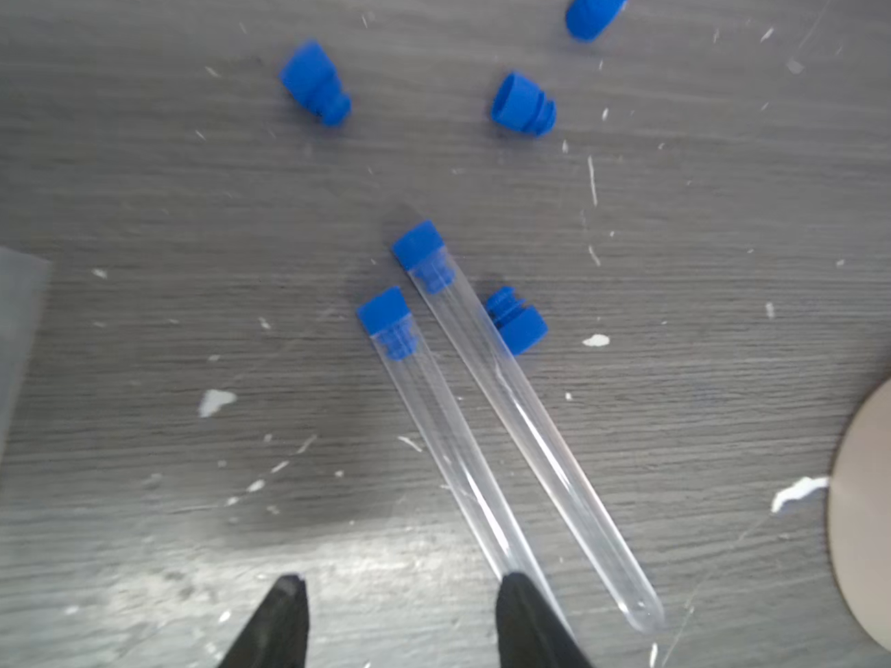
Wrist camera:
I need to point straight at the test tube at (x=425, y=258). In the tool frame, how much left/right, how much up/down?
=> The alignment correction needed for the test tube at (x=425, y=258) in the tool frame is 1.2 centimeters right and 4.4 centimeters up.
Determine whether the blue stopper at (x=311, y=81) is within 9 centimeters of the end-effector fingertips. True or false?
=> False.
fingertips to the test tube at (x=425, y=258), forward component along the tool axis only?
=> 8.0 centimeters along the approach axis.
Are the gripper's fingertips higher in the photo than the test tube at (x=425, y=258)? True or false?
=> False.
